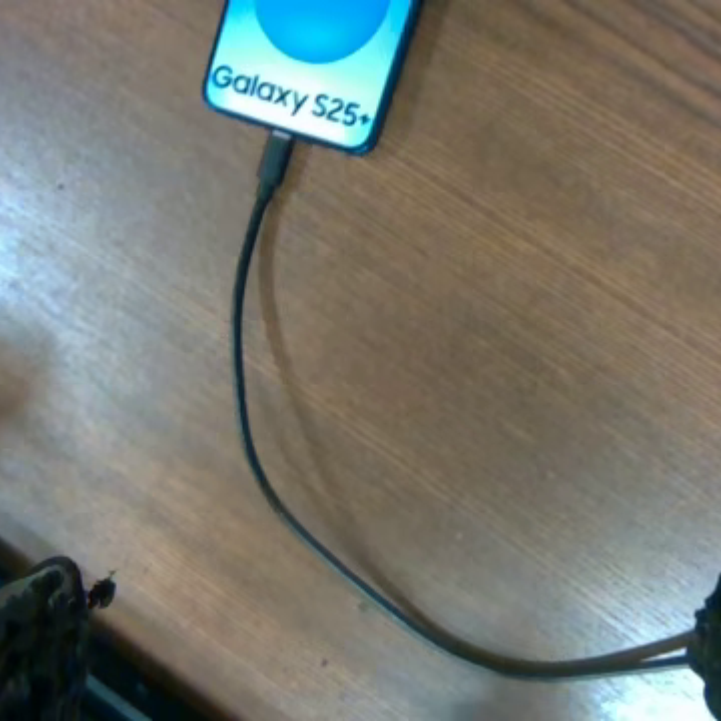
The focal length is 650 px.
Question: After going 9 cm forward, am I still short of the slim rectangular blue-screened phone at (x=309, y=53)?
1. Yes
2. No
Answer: 1

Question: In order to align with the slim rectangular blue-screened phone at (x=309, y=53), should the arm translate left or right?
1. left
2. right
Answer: 1

